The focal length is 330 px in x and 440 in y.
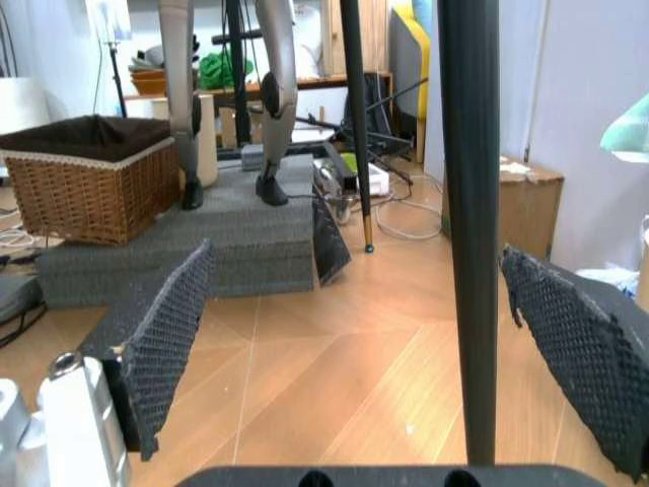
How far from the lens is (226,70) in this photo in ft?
6.907

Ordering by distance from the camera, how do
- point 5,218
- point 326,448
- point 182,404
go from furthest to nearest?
1. point 5,218
2. point 182,404
3. point 326,448

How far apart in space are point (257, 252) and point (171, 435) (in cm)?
40.9

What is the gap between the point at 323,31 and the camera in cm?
228.8

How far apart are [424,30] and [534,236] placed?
56.26 inches

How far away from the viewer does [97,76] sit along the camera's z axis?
7.749 ft

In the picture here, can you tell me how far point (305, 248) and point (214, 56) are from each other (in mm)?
1717

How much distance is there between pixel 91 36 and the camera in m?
2.292

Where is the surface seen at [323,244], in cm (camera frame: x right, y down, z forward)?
(0.2, -0.2, 102.9)

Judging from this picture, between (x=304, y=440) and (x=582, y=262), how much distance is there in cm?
80.3

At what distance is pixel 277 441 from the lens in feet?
1.809

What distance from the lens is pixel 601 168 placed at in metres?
0.782

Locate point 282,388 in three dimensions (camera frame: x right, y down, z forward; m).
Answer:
(-0.081, 0.212, 0.643)

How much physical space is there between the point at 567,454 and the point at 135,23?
284.9cm

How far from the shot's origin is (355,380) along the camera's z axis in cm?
64.9

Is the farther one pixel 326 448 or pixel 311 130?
pixel 311 130

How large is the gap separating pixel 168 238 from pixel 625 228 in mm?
1161

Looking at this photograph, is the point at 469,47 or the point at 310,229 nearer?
the point at 469,47

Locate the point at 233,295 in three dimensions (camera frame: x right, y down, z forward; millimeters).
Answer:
(-253, 108, 921)

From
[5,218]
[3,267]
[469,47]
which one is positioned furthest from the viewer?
[5,218]

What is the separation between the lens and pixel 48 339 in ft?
2.679

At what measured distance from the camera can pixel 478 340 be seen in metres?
0.328

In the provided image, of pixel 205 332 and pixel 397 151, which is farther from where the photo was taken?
pixel 397 151
